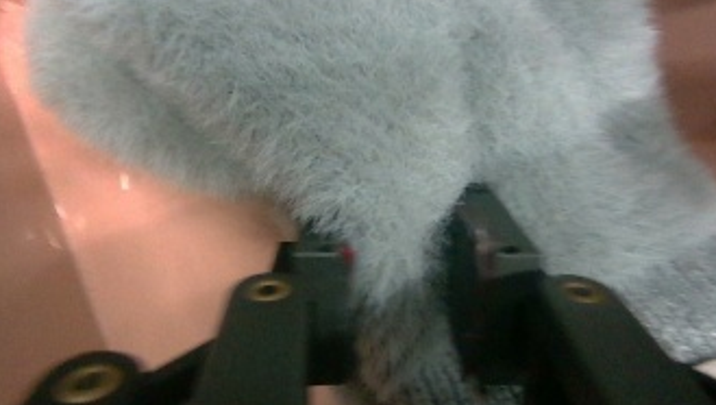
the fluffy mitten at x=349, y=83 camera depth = 8.2 centimeters
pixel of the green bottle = not found
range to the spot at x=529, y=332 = 6.9 centimeters
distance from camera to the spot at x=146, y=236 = 13.6 centimeters
